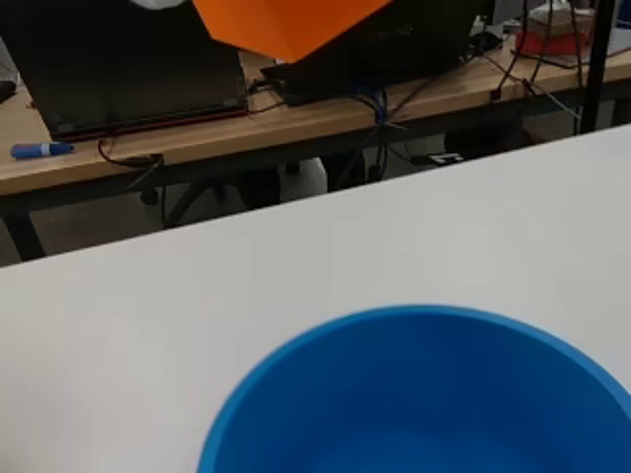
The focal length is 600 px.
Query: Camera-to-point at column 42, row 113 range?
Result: 108 cm.
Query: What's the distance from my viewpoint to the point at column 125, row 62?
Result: 105 cm.
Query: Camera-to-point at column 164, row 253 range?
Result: 54 cm.
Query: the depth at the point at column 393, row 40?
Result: 115 cm.
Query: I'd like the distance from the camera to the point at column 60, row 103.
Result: 107 cm.
